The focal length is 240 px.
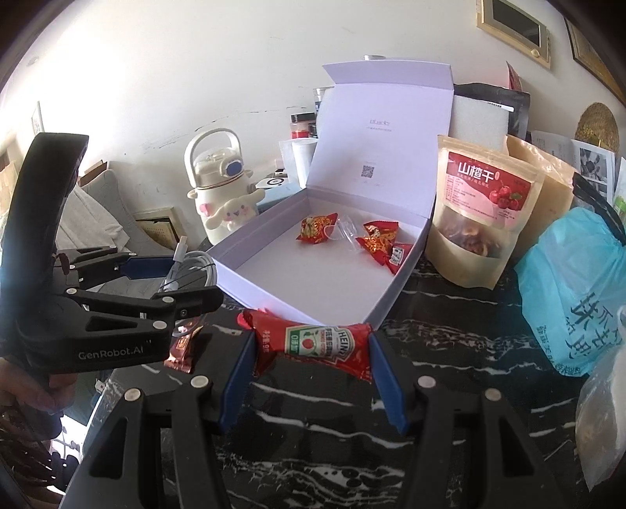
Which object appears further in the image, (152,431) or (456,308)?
(456,308)

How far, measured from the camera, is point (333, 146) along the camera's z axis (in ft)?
1.203

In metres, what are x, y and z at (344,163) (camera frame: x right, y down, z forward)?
(0.053, -0.173, 0.358)

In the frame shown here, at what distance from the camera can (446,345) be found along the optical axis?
0.724 feet

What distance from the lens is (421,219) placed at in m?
0.306

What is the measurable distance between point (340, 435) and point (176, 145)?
0.864 metres

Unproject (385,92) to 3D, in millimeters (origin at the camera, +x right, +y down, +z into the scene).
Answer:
(123, -293, 301)

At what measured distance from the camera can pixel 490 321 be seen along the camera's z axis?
23.0cm

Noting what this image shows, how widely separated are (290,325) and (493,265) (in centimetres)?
27.5

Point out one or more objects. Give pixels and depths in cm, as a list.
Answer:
- red Heinz ketchup packet [313, 345]: 10.8 cm

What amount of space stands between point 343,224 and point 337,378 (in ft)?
0.713

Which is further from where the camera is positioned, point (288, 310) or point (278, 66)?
point (278, 66)

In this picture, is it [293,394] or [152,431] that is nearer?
[152,431]

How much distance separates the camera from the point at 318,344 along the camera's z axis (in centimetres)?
10.8

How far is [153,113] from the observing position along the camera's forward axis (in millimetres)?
554

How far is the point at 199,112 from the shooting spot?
545 millimetres

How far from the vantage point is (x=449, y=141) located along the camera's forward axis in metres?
0.211

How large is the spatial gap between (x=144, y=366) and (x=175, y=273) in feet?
0.548
